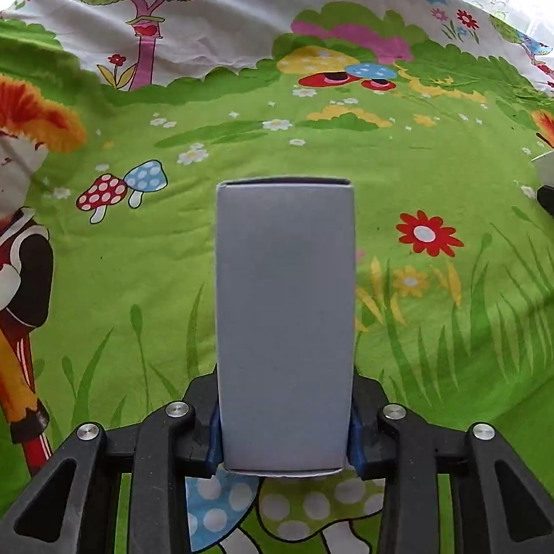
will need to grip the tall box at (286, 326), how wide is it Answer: Close to 3.6 centimetres.
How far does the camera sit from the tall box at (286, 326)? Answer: The camera is 7.6 centimetres from the tall box at (286, 326).
